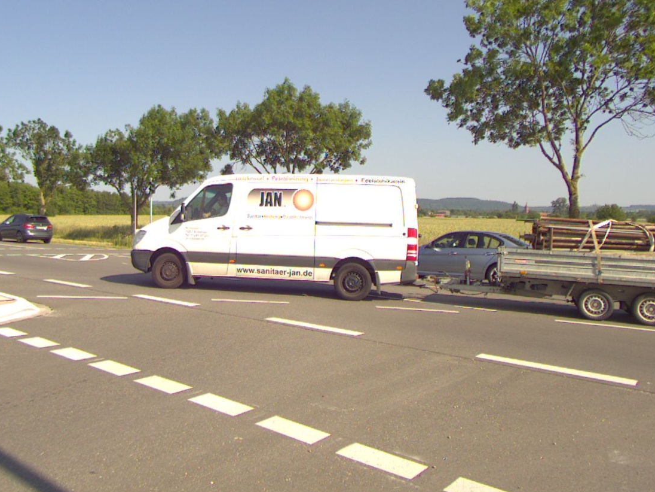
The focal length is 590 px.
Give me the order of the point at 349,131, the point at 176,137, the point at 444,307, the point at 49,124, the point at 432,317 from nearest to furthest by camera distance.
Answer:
the point at 432,317 → the point at 444,307 → the point at 349,131 → the point at 176,137 → the point at 49,124

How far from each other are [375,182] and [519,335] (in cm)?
413

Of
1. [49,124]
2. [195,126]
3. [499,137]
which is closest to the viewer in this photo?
[499,137]

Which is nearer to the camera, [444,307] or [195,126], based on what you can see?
[444,307]

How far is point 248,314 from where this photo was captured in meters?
8.52

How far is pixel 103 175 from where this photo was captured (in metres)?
43.8

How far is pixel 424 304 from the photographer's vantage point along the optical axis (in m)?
10.6

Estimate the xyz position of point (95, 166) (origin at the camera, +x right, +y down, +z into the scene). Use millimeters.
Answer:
(-18413, -6096, 44551)

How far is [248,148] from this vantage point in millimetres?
36161

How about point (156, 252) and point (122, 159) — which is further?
point (122, 159)

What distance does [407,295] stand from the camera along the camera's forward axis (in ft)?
39.1

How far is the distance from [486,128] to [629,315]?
1960 cm

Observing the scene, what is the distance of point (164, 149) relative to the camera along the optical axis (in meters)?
39.4

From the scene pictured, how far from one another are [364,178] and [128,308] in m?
5.15

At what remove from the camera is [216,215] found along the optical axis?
1142 centimetres

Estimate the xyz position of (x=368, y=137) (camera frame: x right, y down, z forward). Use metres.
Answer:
(2.30, -6.02, 34.67)

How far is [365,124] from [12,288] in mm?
26269

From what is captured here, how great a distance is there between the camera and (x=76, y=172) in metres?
44.4

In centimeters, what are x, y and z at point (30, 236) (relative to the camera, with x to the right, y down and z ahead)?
(-1557, -45, 2905)

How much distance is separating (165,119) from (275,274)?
3124 cm

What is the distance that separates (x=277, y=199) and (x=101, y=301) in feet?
13.2

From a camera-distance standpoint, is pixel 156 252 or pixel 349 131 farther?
pixel 349 131

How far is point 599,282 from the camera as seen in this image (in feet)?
35.5
